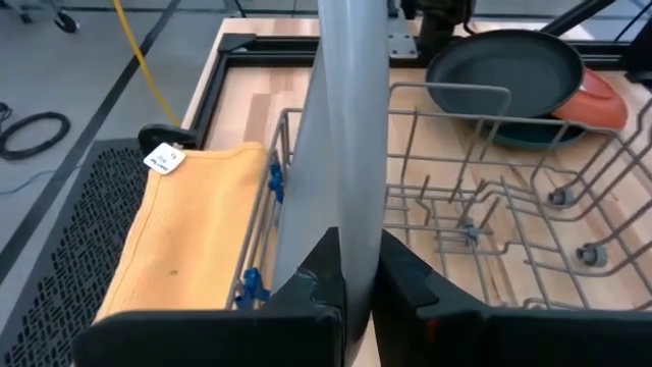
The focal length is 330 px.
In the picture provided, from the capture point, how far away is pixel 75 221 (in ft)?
1.984

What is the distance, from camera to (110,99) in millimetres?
1685

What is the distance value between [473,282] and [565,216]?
160 mm

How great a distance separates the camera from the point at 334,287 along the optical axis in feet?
0.217

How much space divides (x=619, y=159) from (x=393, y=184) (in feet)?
1.067

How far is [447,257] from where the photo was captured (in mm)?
350

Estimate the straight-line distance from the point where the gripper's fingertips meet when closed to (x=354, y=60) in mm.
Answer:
62

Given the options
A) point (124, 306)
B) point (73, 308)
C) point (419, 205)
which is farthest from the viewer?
point (73, 308)

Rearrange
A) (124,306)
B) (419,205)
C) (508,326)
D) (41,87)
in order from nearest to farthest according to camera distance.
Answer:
(508,326)
(124,306)
(419,205)
(41,87)

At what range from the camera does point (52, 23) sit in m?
2.186

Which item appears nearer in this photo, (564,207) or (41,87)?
(564,207)

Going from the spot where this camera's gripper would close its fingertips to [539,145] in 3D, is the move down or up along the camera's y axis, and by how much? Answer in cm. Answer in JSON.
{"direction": "up", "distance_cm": 7.4}

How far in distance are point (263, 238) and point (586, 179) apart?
416 mm

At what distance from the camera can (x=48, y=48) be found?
1.993 metres

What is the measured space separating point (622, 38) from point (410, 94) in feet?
1.429

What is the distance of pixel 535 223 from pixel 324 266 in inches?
15.39

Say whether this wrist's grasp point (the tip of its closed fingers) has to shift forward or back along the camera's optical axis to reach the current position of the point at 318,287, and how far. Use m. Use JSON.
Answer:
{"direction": "back", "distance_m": 0.043}

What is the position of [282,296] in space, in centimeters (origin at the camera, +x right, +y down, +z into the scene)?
(-0.9, 2.1, 6.4)

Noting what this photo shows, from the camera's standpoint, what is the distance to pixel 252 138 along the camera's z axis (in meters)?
0.465

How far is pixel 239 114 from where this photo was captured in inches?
19.56

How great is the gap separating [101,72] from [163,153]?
1.891 meters

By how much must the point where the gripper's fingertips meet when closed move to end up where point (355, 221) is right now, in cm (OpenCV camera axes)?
(-0.4, -1.1, -3.6)

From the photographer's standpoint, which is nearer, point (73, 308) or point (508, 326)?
point (508, 326)

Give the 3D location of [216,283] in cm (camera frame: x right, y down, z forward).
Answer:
(-10.7, 9.2, 31.3)

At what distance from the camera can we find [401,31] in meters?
0.615

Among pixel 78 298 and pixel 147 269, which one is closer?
pixel 147 269

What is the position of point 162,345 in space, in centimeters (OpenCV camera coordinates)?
(-1.8, 1.8, 3.6)
